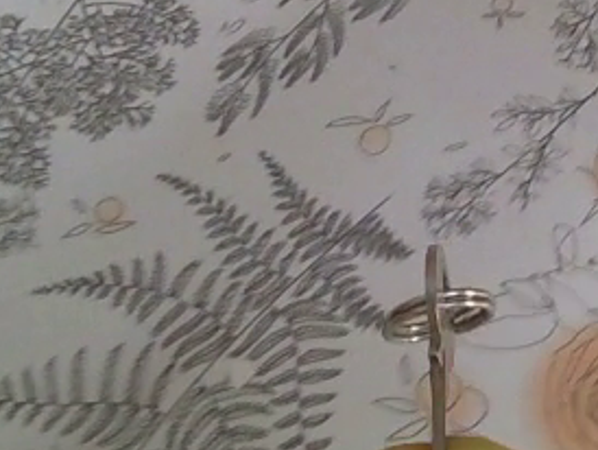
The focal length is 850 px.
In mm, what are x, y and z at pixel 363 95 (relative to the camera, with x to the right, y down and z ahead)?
(18, -35, 229)

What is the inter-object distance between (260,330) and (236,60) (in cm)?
7.6

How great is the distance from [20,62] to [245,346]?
0.11 meters

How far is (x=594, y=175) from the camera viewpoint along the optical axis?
0.21 metres

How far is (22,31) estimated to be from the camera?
259 mm

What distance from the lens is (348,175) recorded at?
22.3cm

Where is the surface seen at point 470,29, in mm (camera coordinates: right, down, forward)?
(47, -54, 227)

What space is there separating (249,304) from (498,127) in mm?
78

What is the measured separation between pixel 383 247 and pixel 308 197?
0.02m

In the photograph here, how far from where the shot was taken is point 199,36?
24.6 centimetres

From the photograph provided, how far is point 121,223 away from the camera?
235mm

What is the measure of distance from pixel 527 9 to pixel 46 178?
0.14m

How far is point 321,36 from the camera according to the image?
23.6cm

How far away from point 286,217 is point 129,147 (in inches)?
1.96

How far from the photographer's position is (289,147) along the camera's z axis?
230mm

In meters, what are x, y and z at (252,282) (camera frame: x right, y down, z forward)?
(-0.011, 0.014, 0.222)

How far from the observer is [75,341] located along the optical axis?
228mm

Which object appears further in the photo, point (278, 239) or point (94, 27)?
point (94, 27)

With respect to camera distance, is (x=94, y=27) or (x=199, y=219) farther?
(x=94, y=27)

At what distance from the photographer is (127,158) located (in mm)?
240
